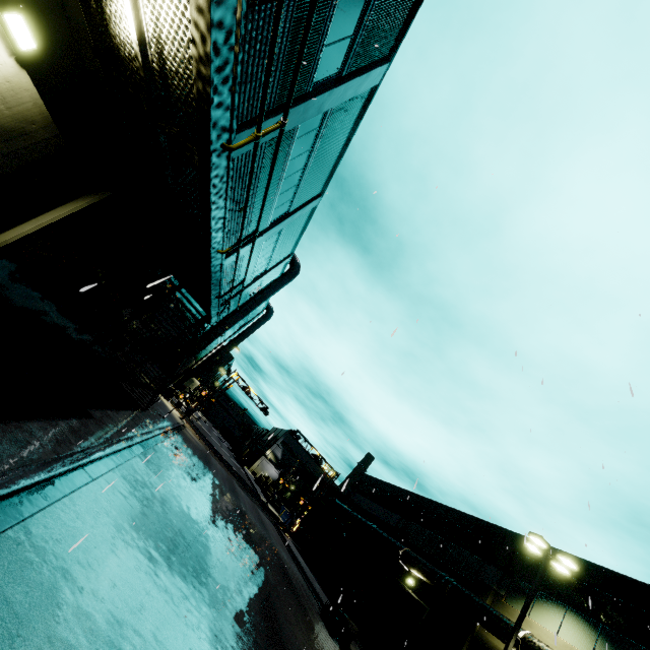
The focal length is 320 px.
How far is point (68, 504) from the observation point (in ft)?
20.4

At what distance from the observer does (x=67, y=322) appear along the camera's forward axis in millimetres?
10984

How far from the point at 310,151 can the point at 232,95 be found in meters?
11.4

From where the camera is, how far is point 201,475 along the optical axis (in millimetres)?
21141

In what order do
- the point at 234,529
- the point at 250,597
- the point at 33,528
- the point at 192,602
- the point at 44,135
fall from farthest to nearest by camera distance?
1. the point at 234,529
2. the point at 250,597
3. the point at 192,602
4. the point at 44,135
5. the point at 33,528

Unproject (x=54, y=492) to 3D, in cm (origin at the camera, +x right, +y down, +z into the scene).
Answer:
(-497, 307, 597)

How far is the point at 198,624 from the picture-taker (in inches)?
271

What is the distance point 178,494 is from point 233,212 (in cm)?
1162

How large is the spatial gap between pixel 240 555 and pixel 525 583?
15.7m

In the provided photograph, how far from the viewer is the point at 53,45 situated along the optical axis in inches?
185

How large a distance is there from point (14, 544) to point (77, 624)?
4.47 ft

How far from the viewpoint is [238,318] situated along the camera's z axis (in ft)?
83.1

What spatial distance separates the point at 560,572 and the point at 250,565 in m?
16.0

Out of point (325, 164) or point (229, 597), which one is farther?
point (325, 164)

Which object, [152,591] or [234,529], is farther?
[234,529]

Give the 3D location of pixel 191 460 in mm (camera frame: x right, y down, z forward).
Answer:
(-9188, 9328, 22359)

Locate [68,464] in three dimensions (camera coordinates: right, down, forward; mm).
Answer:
(-5246, 2857, 6648)

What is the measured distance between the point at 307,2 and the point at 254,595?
57.4 feet

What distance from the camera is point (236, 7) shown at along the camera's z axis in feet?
9.33

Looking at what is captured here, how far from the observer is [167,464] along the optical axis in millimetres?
15430

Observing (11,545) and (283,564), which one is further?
(283,564)

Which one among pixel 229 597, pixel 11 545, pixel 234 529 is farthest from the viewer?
pixel 234 529

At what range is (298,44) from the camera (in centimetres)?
815
